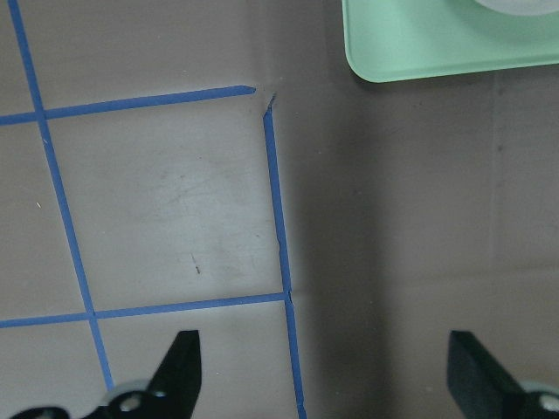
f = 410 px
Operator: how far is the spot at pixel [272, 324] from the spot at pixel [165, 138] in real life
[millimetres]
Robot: 255 mm
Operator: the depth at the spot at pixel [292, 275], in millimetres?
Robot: 487 mm
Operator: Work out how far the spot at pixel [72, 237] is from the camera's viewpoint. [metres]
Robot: 0.474 m
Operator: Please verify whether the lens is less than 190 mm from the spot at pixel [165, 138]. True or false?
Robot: False
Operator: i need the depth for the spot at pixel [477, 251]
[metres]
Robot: 0.478 m
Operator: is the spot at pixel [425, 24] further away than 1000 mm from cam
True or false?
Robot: False
